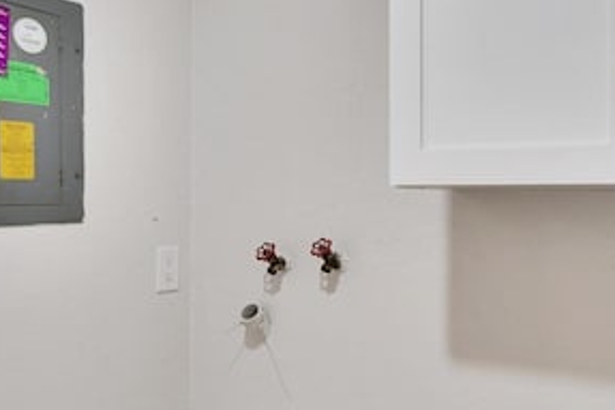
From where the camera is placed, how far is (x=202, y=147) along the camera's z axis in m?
1.94

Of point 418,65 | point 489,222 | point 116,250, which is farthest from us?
point 116,250

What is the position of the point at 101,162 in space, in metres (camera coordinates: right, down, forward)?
(-0.50, -0.11, 1.75)

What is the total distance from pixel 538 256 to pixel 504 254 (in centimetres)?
8

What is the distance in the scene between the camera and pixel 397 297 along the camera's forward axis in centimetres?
157

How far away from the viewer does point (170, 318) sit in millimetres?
1914

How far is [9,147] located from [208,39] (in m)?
0.62

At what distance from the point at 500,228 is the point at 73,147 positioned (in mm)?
1032

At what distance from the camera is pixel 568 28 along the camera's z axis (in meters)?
1.04

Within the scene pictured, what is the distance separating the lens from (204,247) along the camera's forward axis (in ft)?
6.36

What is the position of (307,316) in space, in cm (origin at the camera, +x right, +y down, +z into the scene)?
(1, 29, 173)

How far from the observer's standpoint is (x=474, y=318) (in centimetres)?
146

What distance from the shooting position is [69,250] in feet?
5.49

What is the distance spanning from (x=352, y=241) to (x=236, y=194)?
40 cm

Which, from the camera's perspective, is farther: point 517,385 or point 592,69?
point 517,385

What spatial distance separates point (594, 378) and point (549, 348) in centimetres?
11

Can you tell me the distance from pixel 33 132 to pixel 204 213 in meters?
0.50

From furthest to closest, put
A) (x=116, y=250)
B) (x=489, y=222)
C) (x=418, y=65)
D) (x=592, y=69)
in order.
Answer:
(x=116, y=250), (x=489, y=222), (x=418, y=65), (x=592, y=69)

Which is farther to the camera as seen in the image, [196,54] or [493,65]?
[196,54]

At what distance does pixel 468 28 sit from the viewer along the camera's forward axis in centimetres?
115

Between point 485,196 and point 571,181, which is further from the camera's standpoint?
point 485,196

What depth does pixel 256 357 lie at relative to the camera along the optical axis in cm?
183

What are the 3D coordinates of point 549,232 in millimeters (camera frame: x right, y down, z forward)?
(522, 60, 1356)
